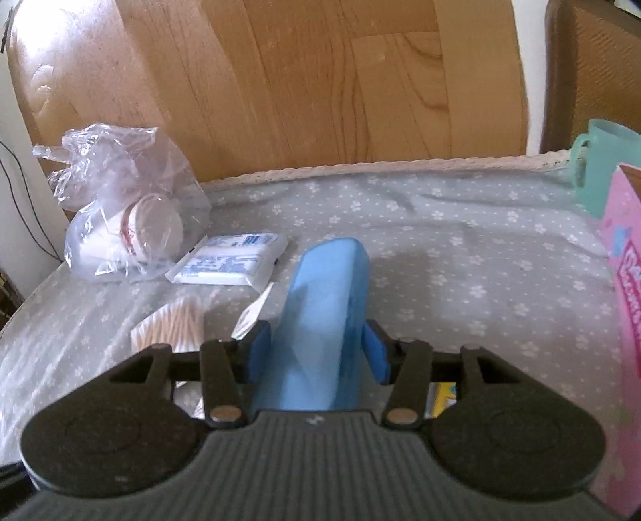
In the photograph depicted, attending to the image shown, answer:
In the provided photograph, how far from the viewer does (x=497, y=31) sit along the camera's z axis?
19.0 centimetres

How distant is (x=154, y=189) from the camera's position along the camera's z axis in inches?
11.67

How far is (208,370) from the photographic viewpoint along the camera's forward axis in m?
0.074

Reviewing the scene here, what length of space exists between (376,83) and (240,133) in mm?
154

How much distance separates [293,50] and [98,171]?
10.48 inches

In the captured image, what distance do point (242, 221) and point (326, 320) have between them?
0.240 m

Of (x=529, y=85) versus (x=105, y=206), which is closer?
(x=529, y=85)

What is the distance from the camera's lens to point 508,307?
0.170 m

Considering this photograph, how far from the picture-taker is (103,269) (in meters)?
0.288

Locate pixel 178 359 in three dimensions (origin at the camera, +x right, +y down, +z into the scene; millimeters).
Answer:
(-41, 32, 81)

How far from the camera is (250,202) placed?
351 millimetres

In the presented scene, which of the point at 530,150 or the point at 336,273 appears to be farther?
the point at 530,150

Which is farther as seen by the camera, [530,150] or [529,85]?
[530,150]

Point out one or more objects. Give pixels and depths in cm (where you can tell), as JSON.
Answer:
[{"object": "blue sponge pack", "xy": [325, 305], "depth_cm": 13.8}, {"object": "pink box", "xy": [625, 289]}, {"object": "tabletop", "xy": [461, 257], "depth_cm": 22.3}, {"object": "wrapped gauze packet", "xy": [232, 261], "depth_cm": 26.5}, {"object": "green mug", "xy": [601, 168]}]

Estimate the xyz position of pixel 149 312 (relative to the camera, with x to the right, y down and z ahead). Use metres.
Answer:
(-0.153, 0.054, 0.249)

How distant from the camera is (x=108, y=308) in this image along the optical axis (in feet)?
0.886

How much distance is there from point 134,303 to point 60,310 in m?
0.165

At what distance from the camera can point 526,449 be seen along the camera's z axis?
0.037 metres
